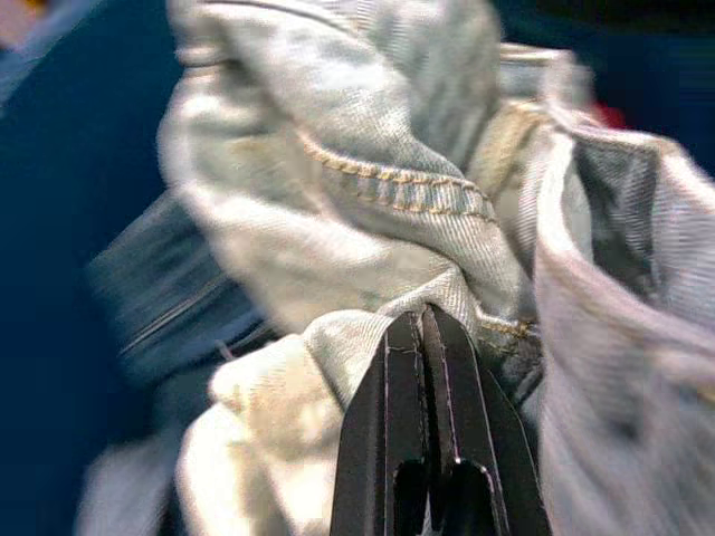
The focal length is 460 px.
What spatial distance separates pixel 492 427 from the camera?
0.232 ft

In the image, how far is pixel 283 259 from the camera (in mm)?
119

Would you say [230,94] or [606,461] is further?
[230,94]

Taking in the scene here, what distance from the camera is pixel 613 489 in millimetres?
70

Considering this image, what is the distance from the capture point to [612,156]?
3.52 inches

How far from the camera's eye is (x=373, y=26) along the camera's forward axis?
0.105m

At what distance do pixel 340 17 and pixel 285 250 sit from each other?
2.21 inches

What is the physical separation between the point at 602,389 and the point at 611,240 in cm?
4.0

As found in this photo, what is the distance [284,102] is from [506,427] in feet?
0.281

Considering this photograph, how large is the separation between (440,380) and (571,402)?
0.074ft

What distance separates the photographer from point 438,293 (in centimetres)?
10.6

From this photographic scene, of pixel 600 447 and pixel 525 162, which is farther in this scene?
pixel 525 162

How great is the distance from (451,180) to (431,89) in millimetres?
26

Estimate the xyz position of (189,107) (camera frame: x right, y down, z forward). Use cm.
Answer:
(-4.8, -4.4, 12.6)

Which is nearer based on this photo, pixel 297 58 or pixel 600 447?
pixel 600 447

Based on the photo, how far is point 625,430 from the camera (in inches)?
2.66

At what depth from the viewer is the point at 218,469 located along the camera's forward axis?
10.3 cm

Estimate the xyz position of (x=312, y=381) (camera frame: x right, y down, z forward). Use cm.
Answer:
(-1.1, 2.7, 10.6)

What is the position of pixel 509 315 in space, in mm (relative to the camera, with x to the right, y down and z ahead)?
(36, 12, 110)

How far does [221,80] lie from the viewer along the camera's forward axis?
12.4 cm

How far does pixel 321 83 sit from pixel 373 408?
0.071m
